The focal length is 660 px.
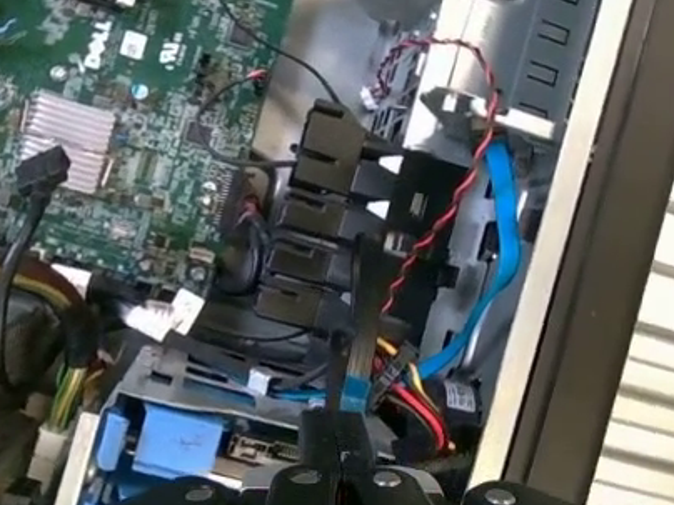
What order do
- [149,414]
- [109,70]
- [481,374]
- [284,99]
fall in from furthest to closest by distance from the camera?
[284,99]
[109,70]
[481,374]
[149,414]

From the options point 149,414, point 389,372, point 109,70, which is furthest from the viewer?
point 109,70

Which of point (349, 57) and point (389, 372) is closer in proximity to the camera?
point (389, 372)

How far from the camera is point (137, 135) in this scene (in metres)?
0.348

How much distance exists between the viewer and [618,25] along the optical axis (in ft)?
0.767

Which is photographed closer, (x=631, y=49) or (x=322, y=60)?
(x=631, y=49)

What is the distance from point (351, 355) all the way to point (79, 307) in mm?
145

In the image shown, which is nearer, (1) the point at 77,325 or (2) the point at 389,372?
(2) the point at 389,372

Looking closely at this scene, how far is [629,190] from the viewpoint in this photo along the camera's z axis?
0.234 meters

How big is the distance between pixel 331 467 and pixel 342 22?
0.313m

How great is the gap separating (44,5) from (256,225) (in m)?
0.163

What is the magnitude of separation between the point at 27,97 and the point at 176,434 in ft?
0.694

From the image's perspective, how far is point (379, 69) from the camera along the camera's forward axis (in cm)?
38.5

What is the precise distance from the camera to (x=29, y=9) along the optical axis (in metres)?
0.335

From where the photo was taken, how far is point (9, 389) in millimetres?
279

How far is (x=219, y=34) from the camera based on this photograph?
356 millimetres

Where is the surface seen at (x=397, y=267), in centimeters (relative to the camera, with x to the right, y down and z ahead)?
(2.5, 0.6, 28.3)

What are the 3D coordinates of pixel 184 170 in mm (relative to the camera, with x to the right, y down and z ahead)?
(-84, -45, 354)

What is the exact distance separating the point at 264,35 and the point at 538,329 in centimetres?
22.5

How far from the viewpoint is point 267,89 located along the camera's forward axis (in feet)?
1.193

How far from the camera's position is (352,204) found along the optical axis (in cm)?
29.5

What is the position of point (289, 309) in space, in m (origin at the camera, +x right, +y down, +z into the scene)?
(-0.021, 0.025, 0.290)

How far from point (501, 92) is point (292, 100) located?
12.4 cm
